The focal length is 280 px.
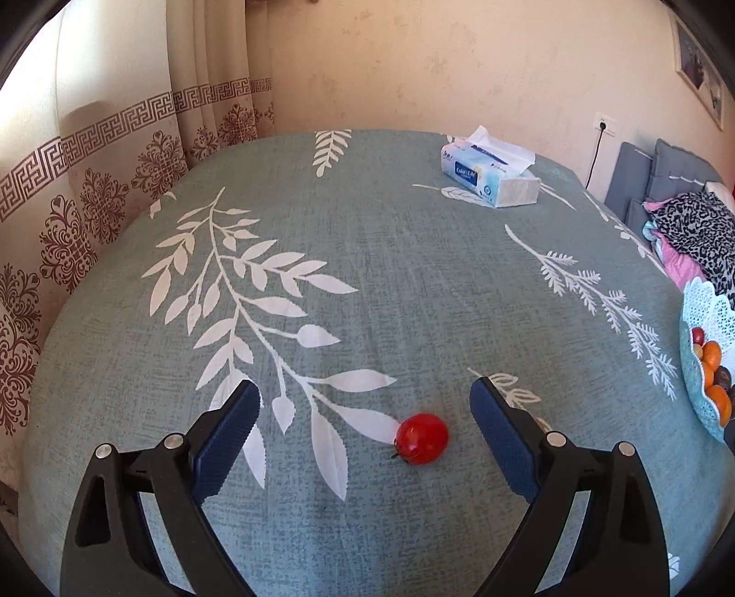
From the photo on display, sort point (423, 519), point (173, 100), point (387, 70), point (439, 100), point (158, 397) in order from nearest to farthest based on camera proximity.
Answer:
1. point (423, 519)
2. point (158, 397)
3. point (173, 100)
4. point (387, 70)
5. point (439, 100)

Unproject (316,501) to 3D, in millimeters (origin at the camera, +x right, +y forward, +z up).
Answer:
(-24, 116, -100)

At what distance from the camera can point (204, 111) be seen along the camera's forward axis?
0.43 metres

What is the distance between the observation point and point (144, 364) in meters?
0.16

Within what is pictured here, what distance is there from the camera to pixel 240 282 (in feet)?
0.73

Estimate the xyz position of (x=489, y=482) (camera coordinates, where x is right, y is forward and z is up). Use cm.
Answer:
(6.8, 12.1, -9.8)

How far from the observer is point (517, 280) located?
230mm

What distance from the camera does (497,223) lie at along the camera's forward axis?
28.9 centimetres

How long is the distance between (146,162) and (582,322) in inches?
26.02

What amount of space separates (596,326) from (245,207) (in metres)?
0.39

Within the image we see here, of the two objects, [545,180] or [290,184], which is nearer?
[290,184]

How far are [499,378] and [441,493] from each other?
3.31 inches

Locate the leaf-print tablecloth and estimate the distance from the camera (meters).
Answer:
(367, 257), 0.246 meters

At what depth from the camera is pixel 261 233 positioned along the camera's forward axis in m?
0.27

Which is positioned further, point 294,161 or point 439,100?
point 439,100

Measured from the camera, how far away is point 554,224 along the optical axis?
11.86 inches

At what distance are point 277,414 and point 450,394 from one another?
0.10 meters

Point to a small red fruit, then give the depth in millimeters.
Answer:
(421, 439), 124 millimeters

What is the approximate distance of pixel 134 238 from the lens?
0.26 metres

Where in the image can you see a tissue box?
(490,176)
